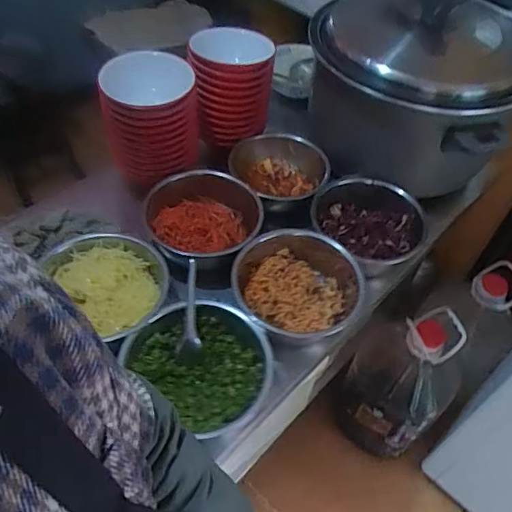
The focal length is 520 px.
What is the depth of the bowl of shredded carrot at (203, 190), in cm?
92.9
